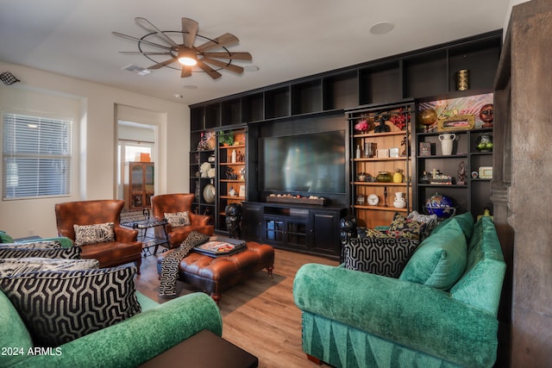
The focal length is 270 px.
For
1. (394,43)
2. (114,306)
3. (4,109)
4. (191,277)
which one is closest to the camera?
(114,306)

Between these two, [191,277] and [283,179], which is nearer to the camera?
[191,277]

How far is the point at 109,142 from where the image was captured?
4.92m

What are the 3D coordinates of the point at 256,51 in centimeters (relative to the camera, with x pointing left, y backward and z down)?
(25, -351, -171)

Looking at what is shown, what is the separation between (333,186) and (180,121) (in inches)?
149

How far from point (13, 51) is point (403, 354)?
527 cm

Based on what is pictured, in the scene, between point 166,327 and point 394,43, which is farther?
point 394,43

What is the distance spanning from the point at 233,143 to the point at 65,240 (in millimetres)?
3462

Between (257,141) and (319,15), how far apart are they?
9.45ft

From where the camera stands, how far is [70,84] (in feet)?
14.7

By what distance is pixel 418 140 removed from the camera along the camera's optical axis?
3707mm

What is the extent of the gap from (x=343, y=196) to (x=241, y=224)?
6.40ft

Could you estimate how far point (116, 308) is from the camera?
1084 mm

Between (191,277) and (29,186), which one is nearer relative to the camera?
(191,277)

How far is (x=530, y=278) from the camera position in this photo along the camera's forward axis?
1.28 meters

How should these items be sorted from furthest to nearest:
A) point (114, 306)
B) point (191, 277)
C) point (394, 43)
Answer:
point (394, 43) → point (191, 277) → point (114, 306)

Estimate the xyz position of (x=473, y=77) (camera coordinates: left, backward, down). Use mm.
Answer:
(-2486, -3439, -1349)

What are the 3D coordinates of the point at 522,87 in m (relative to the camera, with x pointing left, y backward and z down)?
(-1.19, -1.32, -0.47)

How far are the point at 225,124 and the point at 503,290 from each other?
204 inches

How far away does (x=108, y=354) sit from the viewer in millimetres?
961

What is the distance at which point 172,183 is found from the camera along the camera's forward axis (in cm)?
596

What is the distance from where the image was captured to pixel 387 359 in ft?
4.88

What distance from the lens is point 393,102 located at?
3674mm
